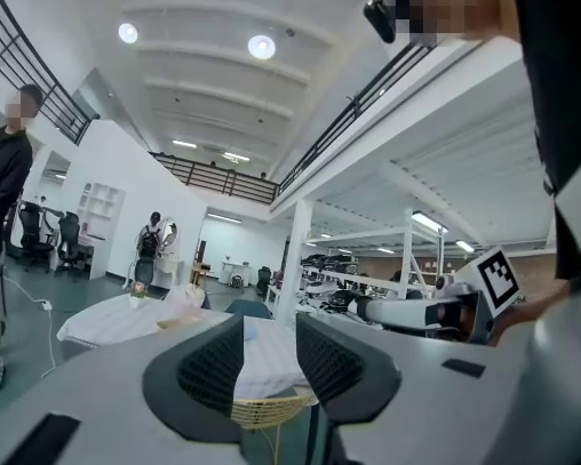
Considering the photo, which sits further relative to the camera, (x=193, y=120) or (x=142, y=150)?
(x=193, y=120)

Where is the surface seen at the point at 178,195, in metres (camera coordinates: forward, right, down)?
(3.210, -2.375, -0.803)

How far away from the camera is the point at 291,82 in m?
4.37

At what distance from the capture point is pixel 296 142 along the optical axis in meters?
5.35

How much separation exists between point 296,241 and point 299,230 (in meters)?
0.21

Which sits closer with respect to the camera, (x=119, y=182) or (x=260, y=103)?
(x=119, y=182)

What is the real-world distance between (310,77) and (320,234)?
5.07 metres

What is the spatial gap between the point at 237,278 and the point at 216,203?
99.41 inches

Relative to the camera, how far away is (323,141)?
3393 millimetres

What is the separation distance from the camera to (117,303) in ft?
2.13

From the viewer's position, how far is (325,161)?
2.38 metres

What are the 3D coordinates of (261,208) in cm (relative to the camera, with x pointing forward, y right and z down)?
(541.9, -92.2, -77.3)

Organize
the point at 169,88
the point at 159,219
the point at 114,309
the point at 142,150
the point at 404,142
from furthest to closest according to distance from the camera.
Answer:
the point at 169,88, the point at 142,150, the point at 159,219, the point at 404,142, the point at 114,309

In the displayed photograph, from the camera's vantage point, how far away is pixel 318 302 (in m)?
2.18

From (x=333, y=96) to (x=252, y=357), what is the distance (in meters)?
5.05

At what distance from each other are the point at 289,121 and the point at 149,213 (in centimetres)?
555.1

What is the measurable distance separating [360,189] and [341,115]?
1337 mm

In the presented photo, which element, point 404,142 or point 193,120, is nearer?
point 404,142

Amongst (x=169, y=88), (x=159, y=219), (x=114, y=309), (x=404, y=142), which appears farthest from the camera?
(x=169, y=88)

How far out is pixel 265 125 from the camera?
243.00 inches

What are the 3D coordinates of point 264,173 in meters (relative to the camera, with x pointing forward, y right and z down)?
(8.540, -1.281, -3.073)

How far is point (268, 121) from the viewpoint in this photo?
5994 millimetres

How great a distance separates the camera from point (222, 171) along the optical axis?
5.16m
